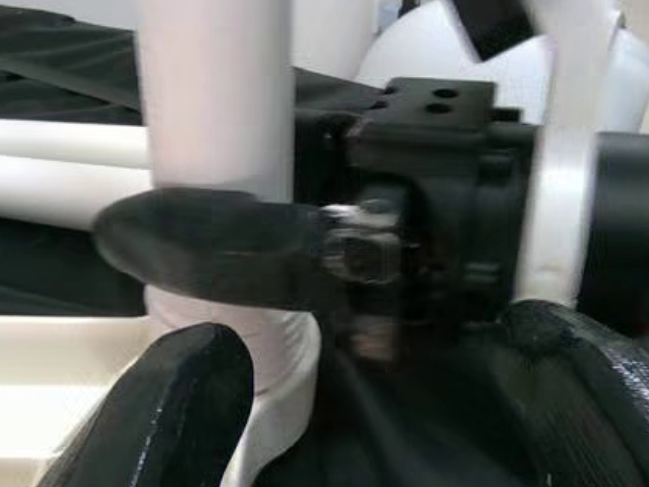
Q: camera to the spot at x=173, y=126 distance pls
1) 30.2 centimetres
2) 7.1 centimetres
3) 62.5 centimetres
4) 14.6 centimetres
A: 4)
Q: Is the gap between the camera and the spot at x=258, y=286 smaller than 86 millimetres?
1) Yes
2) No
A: 2)
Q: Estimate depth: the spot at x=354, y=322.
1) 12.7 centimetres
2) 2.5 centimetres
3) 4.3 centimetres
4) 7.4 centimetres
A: 1)
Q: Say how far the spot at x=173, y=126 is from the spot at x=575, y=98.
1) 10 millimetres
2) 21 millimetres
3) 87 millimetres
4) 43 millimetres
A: 3)
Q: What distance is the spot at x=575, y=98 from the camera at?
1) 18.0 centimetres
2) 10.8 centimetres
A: 2)
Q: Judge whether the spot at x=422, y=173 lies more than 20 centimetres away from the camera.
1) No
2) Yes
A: 1)
